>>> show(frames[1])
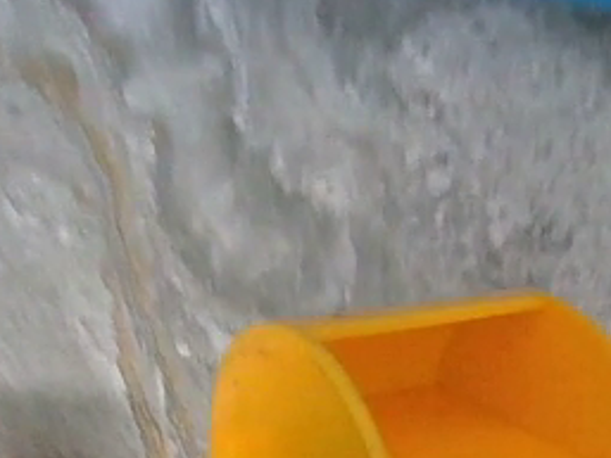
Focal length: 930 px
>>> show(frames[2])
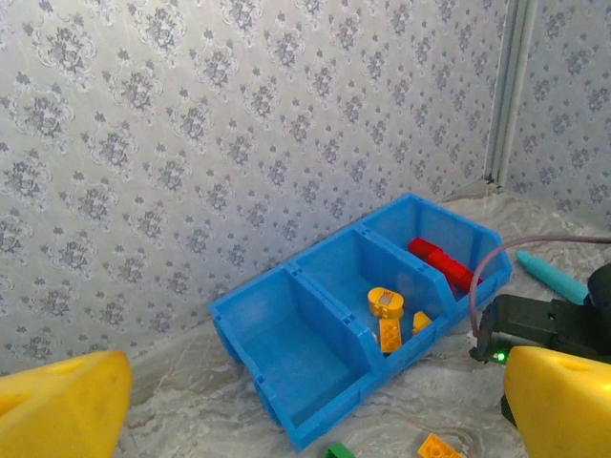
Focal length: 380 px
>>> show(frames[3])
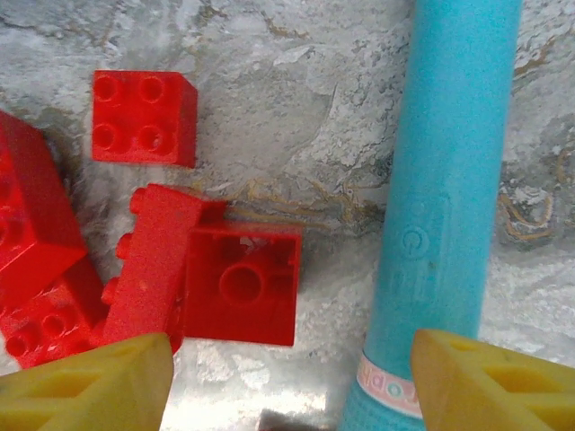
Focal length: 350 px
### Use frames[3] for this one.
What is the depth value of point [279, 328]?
107 mm

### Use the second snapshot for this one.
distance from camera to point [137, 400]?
606 mm

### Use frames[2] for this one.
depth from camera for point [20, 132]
458 mm

